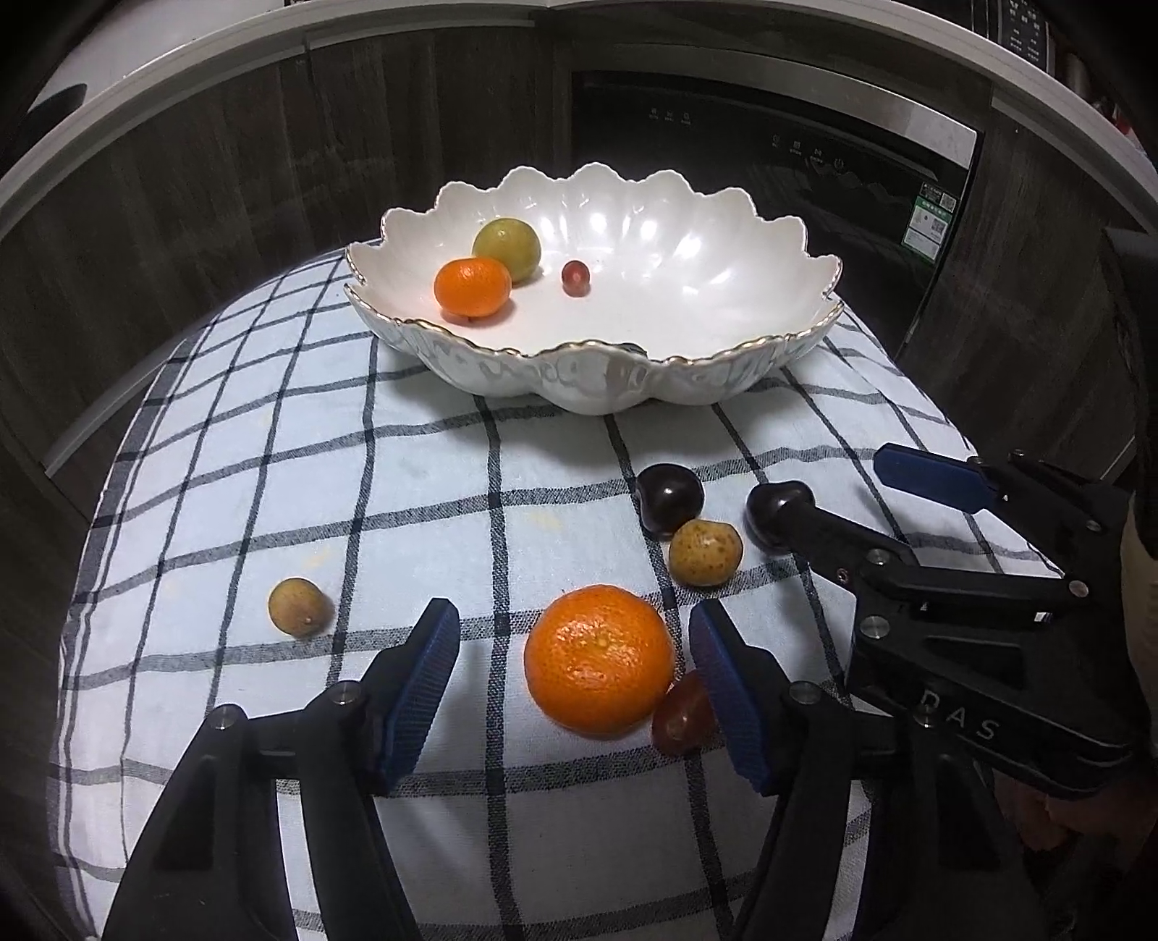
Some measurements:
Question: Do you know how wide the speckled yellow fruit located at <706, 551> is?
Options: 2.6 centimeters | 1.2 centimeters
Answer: 2.6 centimeters

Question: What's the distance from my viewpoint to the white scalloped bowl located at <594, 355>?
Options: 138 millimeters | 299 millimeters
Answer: 138 millimeters

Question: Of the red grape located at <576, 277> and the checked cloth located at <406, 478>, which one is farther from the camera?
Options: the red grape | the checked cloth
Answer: the red grape

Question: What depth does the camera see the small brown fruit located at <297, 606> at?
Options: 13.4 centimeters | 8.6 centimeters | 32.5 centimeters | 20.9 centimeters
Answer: 13.4 centimeters

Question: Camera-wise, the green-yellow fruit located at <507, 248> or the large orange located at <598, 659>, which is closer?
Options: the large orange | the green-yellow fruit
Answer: the large orange

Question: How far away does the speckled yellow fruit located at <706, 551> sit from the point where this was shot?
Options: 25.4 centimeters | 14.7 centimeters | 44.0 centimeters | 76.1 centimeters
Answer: 14.7 centimeters

